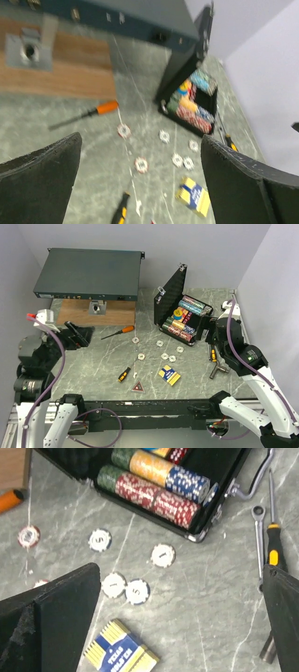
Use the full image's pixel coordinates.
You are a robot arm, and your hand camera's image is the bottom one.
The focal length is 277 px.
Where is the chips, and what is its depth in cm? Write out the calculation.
Location: (137, 591)
Endpoints: (137, 579), (137, 604)
Size in pixels = 604 - 579 = 25 px
Actual size: about 3.9 cm
Depth = focal length * actual size / size in pixels = 277 * 3.9 / 25 = 43.2 cm
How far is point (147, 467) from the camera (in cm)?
43.1
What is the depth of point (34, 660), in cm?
8.7
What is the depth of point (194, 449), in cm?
46.4
